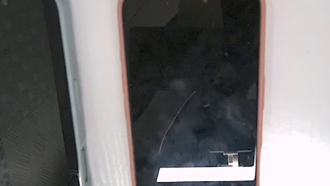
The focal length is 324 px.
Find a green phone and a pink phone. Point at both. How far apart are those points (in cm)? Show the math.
Green phone: pixel (6, 114), depth ≈ 17.9 cm
Pink phone: pixel (192, 114), depth ≈ 17.1 cm
Gap across the image ≈ 10.2 cm
Depth gap = 17.9 − 17.1 = 0.8 cm
Straight-line distance = √(gap across the image² + depth gap²) = √(10.2² + 0.8²) = 10.2 cm
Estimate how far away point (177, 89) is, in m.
0.168
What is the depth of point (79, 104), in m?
0.176
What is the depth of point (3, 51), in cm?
16.8
